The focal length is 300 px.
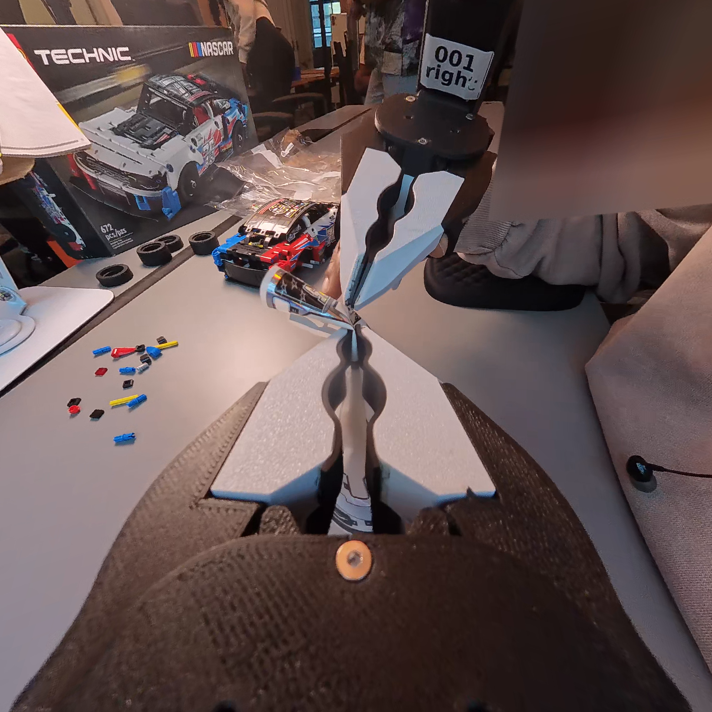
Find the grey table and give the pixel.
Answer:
(216, 339)

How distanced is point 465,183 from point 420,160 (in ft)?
0.109

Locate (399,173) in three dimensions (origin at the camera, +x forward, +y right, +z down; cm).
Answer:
(17.3, 2.5, -10.6)

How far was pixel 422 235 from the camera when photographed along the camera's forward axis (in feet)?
0.513

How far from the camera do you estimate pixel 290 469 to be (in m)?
0.069

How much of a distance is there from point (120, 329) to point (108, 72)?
1.243ft

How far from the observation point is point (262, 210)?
426mm

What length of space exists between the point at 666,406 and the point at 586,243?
178 mm

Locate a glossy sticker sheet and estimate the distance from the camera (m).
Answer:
[300,298], 0.122 m

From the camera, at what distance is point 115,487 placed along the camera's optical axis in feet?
0.737

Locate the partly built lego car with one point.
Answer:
[281, 239]

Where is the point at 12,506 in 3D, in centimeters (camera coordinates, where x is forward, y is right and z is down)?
(21.8, -25.0, 11.0)

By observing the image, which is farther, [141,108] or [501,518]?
[141,108]

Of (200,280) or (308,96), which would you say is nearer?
(200,280)

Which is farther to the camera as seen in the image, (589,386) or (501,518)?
(589,386)

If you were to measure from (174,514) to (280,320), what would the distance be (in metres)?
0.314

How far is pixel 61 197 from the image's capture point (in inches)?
17.06

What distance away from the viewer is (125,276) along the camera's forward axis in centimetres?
43.7

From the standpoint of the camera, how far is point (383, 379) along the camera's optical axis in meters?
0.097

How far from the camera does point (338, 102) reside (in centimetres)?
379.4

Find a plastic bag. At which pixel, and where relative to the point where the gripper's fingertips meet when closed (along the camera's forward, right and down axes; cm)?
(277, 173), offset (40.8, -14.7, -32.8)
